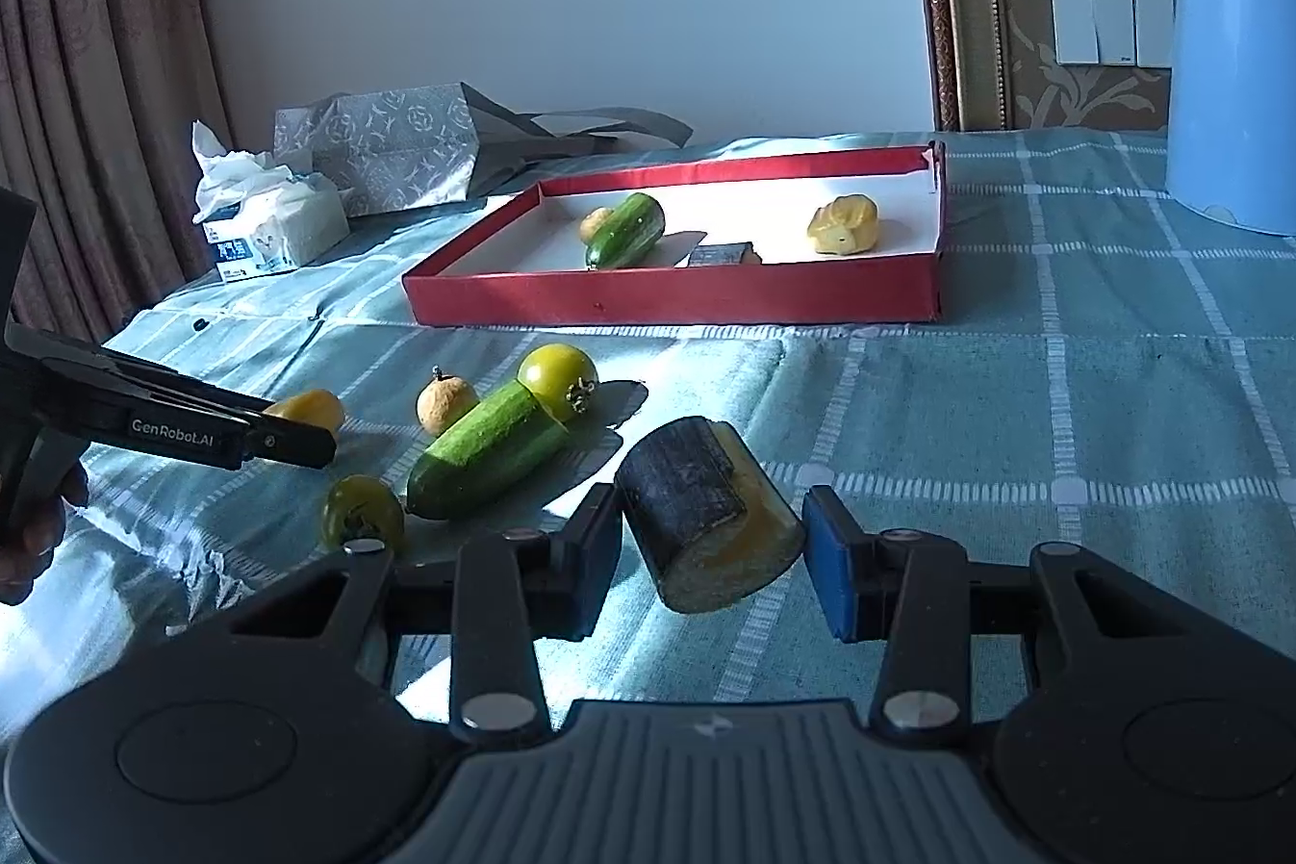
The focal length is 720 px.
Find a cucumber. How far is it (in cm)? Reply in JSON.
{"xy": [506, 436], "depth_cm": 26.4}
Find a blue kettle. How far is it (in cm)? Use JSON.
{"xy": [1271, 128], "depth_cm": 33.7}
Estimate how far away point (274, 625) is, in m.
0.067
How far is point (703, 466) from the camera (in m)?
0.128
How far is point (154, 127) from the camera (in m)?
0.934
